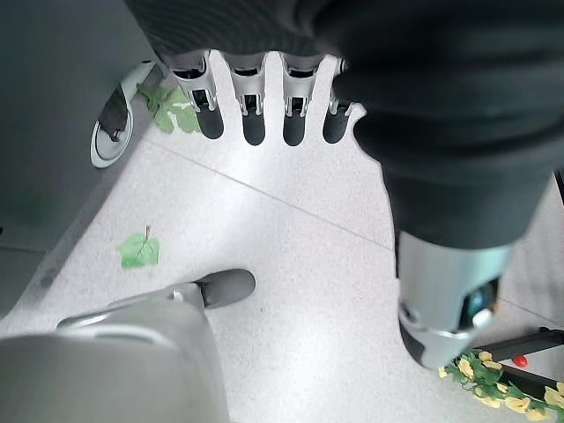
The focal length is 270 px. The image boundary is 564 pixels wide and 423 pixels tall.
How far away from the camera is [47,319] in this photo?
524 millimetres

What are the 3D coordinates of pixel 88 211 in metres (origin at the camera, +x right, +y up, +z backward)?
(-0.411, 0.031, -0.567)

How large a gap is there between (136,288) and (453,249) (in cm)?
61.4

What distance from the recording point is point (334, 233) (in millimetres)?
667

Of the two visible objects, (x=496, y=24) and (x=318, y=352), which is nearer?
(x=496, y=24)

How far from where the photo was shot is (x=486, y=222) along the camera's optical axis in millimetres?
63

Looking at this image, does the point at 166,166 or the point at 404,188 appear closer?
the point at 404,188

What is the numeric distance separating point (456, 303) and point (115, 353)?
16.9cm

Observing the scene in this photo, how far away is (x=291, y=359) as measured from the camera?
593 millimetres

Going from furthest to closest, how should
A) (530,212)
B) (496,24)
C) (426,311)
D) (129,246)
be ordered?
1. (129,246)
2. (426,311)
3. (530,212)
4. (496,24)

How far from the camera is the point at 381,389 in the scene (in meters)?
0.622

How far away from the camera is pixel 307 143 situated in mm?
696

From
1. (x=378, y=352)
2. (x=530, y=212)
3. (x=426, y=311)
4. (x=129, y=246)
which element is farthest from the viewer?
(x=378, y=352)

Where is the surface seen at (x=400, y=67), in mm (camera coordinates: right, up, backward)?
(21, 30, -51)

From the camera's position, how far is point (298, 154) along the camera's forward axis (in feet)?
2.245

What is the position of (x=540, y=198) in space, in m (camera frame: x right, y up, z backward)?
(0.056, 0.006, -0.061)

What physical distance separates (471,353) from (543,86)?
0.752m

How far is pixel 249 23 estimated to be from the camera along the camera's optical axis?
0.214 feet

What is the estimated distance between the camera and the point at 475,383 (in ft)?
1.920

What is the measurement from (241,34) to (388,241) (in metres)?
0.686

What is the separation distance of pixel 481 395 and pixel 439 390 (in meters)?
0.097

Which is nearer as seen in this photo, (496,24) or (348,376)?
(496,24)

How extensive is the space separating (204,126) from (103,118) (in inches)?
16.53
